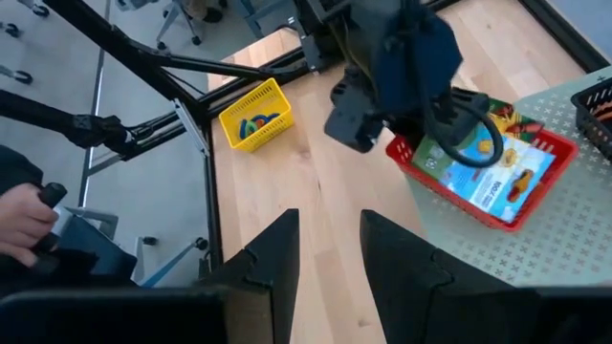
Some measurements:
Left/right direction to push the black basket @ 594,96 to the yellow basket @ 264,100: left.
Against the black basket @ 594,96, in depth from the camera, the yellow basket @ 264,100 is farther.
To get the red basket @ 564,148 to the position of the black basket @ 594,96, move it in camera terms 0.075 m right, 0.057 m up and 0.053 m forward.
